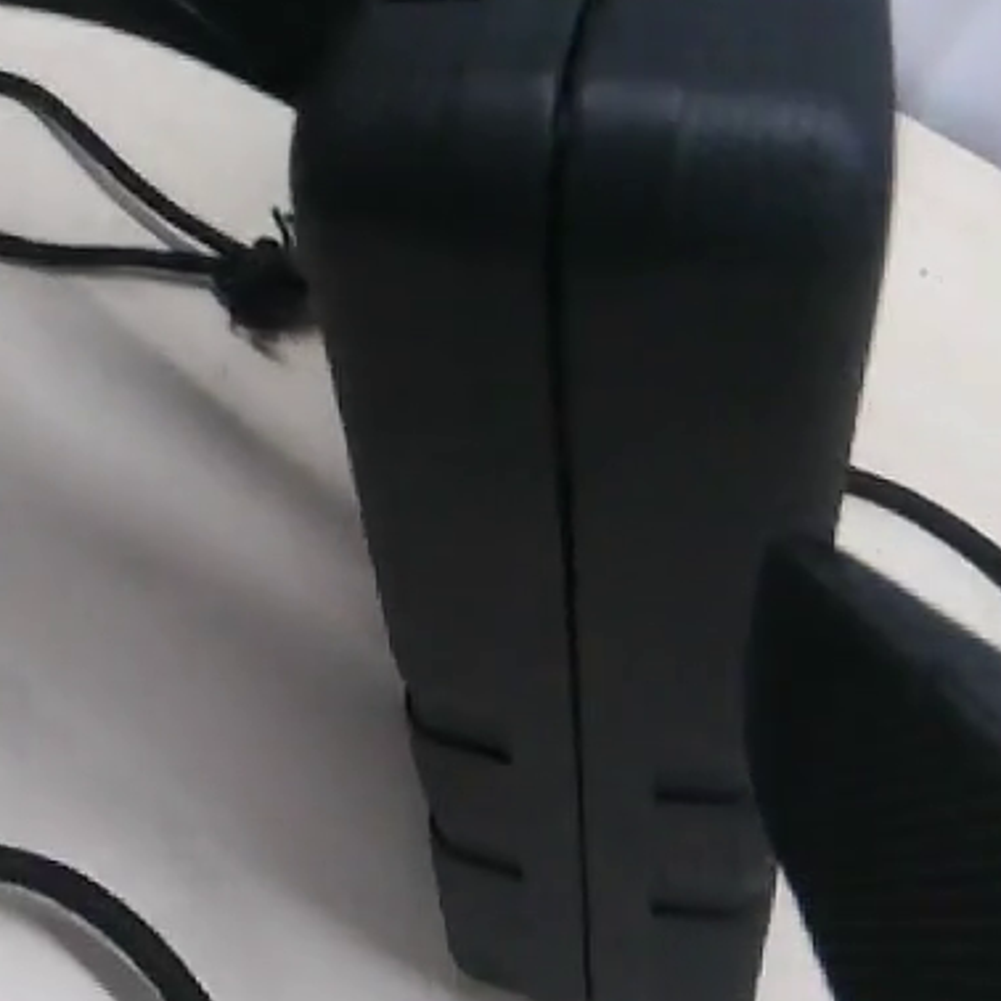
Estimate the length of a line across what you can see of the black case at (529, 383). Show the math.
Physical span ≈ 5.8 cm
Edge pixels: (337, 383), (859, 383)
Span in the image = 859 - 337 = 522 px
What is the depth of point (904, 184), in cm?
51.8
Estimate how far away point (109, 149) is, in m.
0.415
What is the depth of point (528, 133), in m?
0.130
